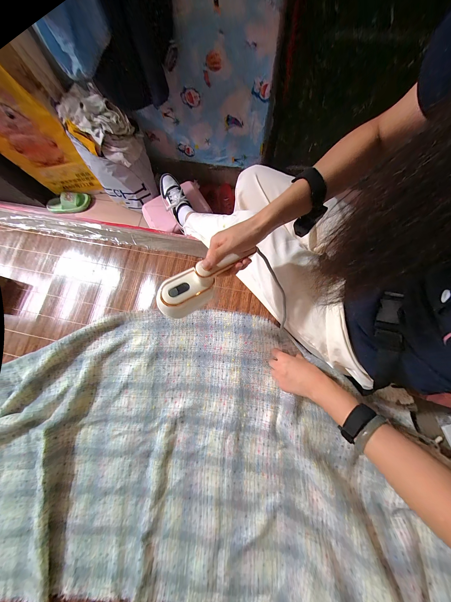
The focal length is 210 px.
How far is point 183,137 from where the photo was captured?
923 mm

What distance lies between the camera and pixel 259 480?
0.473 meters

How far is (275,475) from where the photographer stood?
1.547 feet

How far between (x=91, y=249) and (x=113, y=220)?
58.7 cm

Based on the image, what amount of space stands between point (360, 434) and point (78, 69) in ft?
3.792

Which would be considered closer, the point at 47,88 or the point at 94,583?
the point at 94,583

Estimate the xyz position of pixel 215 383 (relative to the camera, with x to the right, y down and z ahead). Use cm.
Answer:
(-2.6, 21.4, 53.4)

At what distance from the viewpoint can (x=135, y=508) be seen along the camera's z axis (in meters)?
0.474

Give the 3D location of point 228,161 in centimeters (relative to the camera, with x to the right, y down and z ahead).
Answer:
(1.4, -64.8, 95.5)

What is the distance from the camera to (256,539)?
449 mm

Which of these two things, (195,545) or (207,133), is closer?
(195,545)

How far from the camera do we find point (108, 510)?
474 mm

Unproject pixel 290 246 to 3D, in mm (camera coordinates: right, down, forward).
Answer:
(153, -128, 485)

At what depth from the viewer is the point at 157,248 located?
2.063 ft

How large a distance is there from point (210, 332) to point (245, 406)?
8.06 inches

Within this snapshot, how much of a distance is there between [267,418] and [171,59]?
1.056m

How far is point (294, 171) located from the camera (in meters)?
0.954

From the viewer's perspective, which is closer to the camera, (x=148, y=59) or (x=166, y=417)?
(x=166, y=417)

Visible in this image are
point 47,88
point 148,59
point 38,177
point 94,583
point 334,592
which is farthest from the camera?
point 38,177

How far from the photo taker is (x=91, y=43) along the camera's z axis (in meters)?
0.584

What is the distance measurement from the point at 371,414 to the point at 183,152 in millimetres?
1200

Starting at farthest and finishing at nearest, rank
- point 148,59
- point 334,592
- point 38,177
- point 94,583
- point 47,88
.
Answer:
1. point 38,177
2. point 47,88
3. point 148,59
4. point 94,583
5. point 334,592

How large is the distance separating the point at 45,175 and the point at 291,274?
131.9 centimetres
